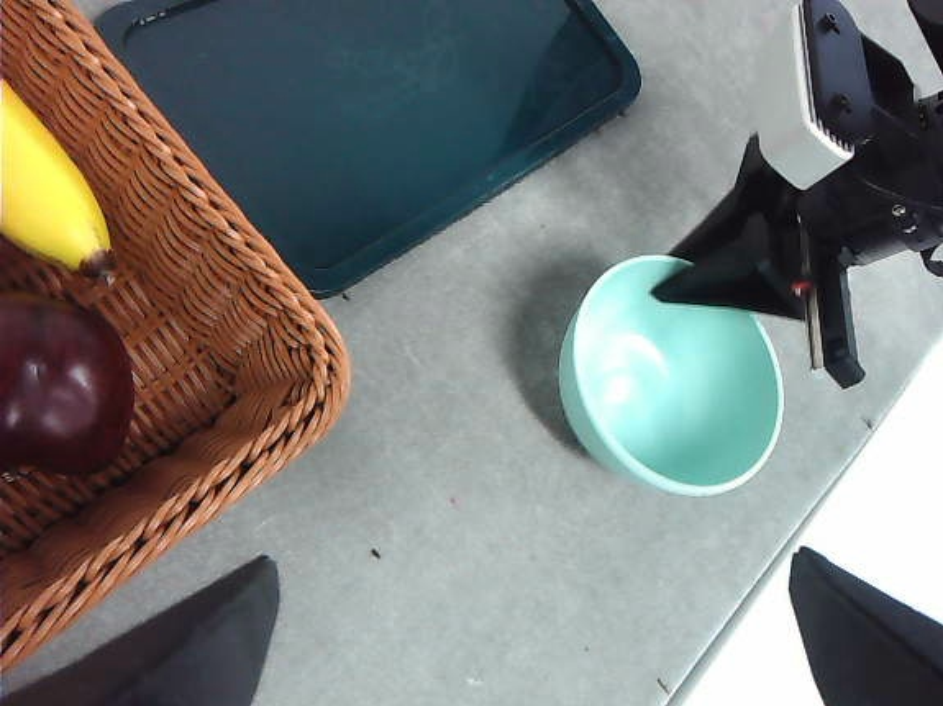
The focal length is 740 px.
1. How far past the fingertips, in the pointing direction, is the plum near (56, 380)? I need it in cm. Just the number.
12.4
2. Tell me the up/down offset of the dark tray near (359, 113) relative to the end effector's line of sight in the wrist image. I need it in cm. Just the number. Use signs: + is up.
7.2
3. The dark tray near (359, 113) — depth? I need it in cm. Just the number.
38.4
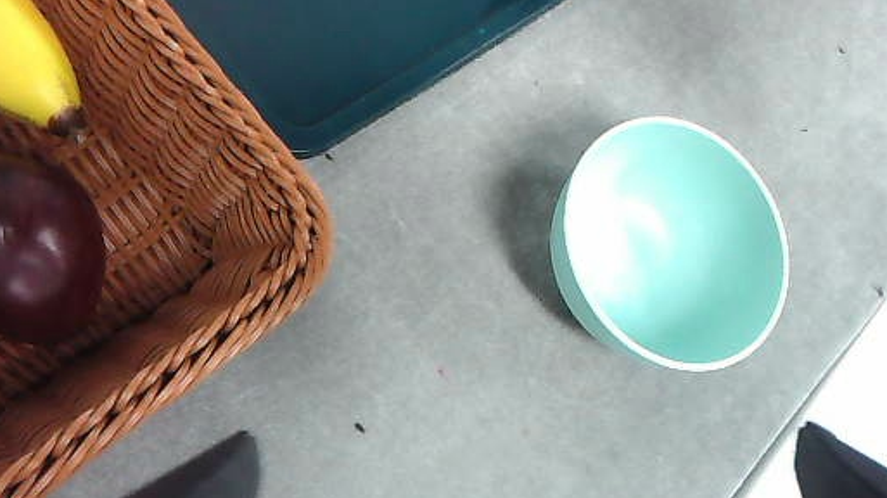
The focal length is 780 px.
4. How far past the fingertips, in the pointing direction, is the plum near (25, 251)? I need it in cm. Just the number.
12.3
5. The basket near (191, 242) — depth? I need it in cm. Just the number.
31.8
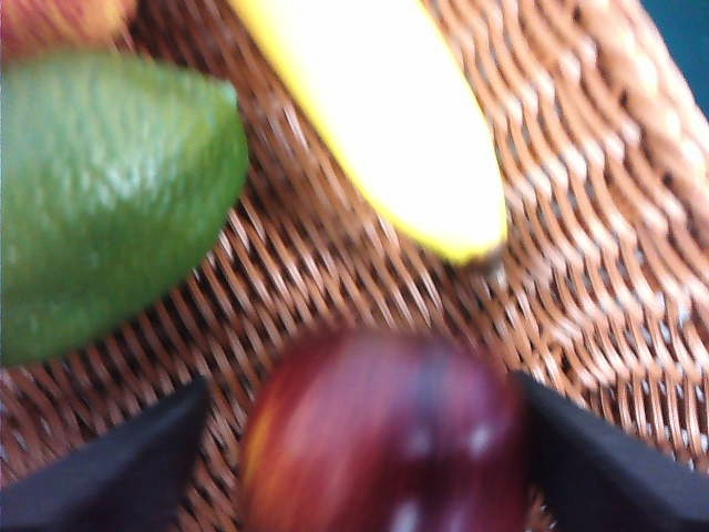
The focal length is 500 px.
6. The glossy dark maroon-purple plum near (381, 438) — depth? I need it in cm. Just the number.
8.9
